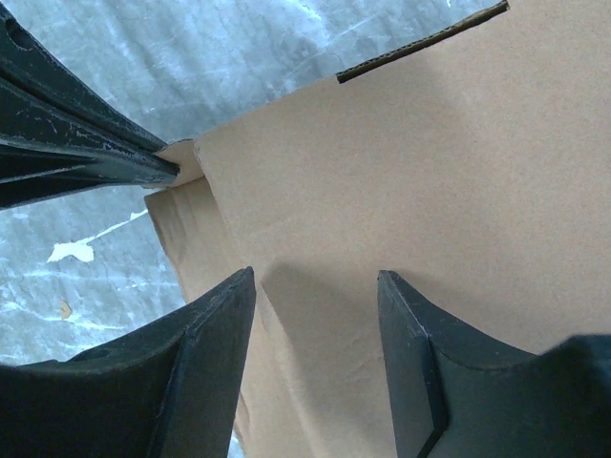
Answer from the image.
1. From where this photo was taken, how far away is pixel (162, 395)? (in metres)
Around 0.070 m
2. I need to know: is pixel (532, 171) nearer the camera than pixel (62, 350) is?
Yes
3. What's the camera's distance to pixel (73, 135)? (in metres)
Around 0.145 m
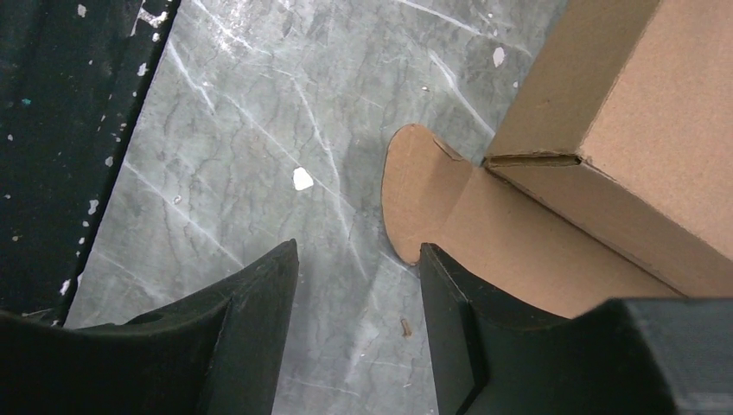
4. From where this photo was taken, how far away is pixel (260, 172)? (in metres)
Around 0.166 m
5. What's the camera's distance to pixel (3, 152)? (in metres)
Around 0.150 m
